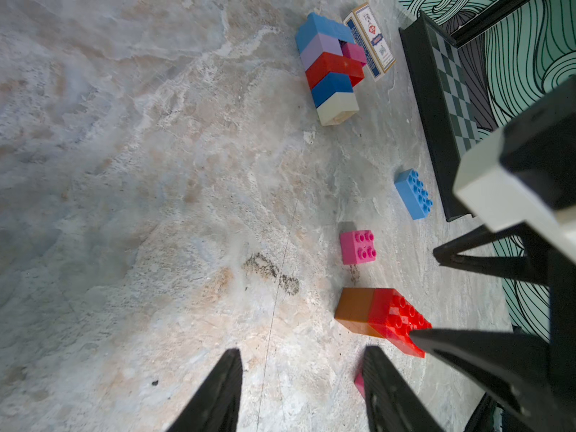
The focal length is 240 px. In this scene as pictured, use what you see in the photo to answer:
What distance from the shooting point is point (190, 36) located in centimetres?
20.2

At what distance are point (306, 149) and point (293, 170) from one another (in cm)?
3.1

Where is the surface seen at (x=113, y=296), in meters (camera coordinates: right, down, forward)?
(-0.099, 0.043, 0.143)

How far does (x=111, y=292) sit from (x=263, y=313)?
0.100 metres

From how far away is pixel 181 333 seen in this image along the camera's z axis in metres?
0.158

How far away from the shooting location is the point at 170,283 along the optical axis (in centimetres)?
16.0

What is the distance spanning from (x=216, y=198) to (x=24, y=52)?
12.4 centimetres

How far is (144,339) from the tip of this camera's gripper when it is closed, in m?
0.105

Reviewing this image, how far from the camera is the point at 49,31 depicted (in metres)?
0.151

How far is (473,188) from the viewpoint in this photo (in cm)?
10.7

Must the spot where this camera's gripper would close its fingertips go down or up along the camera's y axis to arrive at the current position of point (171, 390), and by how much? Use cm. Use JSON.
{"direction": "down", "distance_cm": 4.7}

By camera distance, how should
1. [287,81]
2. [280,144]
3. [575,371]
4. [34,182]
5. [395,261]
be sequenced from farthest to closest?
[395,261] → [287,81] → [280,144] → [34,182] → [575,371]

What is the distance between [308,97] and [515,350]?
0.260 meters

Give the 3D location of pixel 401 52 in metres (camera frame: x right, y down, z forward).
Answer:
(0.216, -0.287, 0.448)

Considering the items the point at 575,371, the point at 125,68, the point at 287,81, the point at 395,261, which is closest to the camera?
the point at 575,371

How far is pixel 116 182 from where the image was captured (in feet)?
0.507

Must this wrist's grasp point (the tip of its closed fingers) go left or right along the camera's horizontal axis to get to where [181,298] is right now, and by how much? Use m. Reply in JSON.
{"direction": "left", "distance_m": 0.075}

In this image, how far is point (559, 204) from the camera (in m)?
0.090

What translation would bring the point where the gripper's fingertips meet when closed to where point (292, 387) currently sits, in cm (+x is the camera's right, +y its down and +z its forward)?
(-0.1, 7.8, 9.9)

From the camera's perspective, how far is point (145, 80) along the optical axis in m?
0.176

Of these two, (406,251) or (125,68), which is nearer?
(125,68)

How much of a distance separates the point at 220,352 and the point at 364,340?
0.497 ft

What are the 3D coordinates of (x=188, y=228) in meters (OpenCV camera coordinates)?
(-0.069, 0.008, 0.173)

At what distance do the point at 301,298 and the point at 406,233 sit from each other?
20.0 cm

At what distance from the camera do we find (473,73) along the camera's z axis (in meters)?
0.628

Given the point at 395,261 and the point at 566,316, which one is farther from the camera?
the point at 395,261
